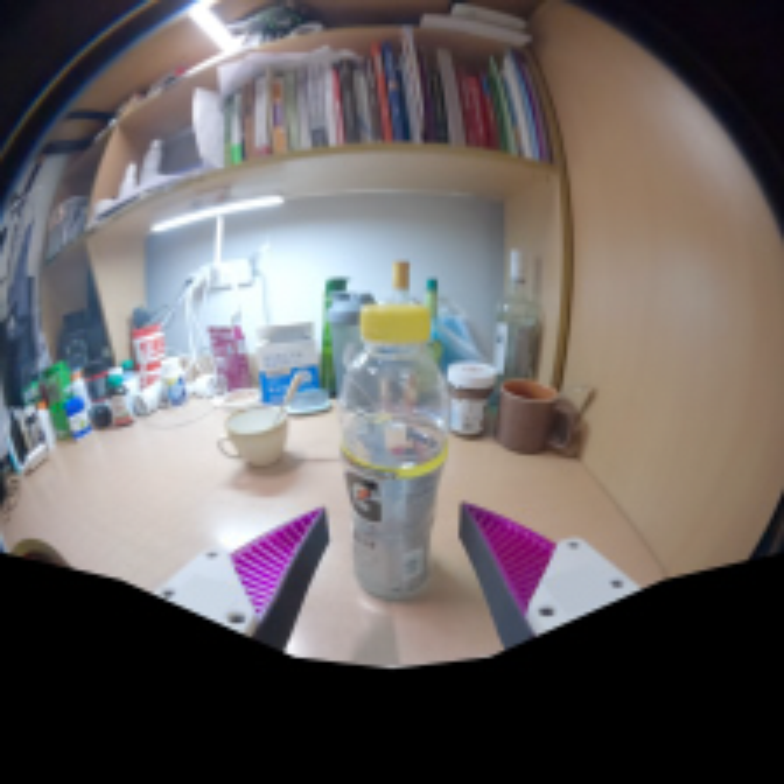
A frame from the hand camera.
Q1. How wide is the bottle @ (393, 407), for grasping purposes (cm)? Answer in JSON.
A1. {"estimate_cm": 6.4}

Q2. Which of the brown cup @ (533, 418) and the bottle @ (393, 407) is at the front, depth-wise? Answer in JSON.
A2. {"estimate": "bottle"}

